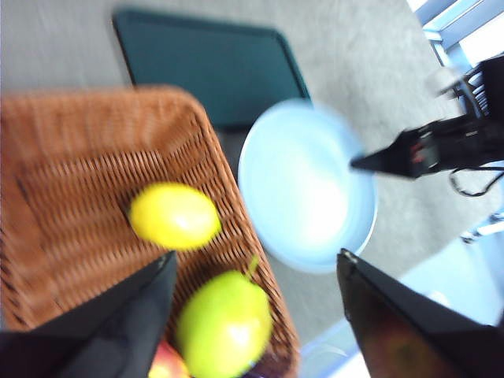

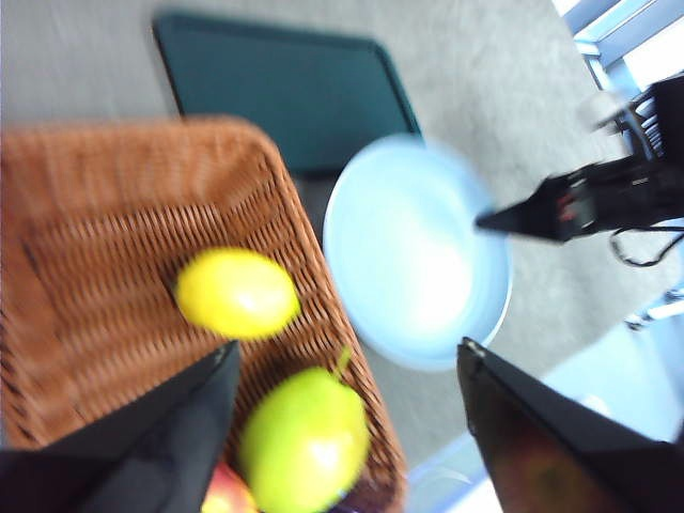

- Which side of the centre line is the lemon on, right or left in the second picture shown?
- Left
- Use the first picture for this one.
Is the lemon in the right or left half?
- Left
